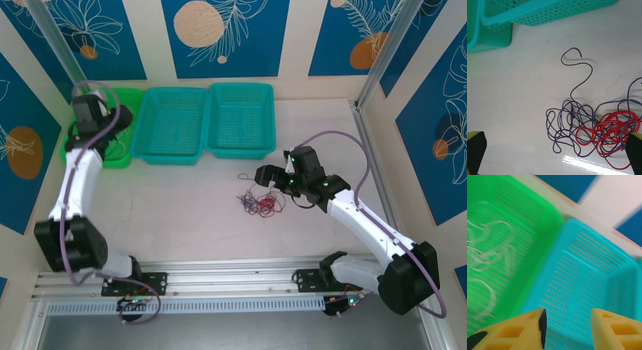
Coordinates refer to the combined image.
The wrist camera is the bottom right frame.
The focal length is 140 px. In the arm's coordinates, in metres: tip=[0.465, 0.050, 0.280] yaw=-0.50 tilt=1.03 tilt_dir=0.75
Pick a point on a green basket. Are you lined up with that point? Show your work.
Green basket: at (540, 215)
Spot straight below the gripper: (509, 332)
Offset right in the image ≈ 0.021 m
Offset up in the image ≈ 0.284 m
Image right, in the arm's axes = (cos(yaw), sin(yaw)) = (cos(-0.50), sin(-0.50)) = (0.878, -0.479)
Image up, in the arm's axes = (-sin(yaw), cos(yaw)) = (0.479, 0.878)
Move = offset right · image right + offset up · image up = 0.021 · (0.878, -0.479) + 0.284 · (0.479, 0.878) = (0.154, 0.239) m
Goal = tip + move = (0.465, 0.050) + (0.154, 0.239) = (0.619, 0.289) m
Distance to move = √(0.154² + 0.239²) = 0.284 m
Lined up (within 0.02 m)? 0.284 ≥ 0.02, so no
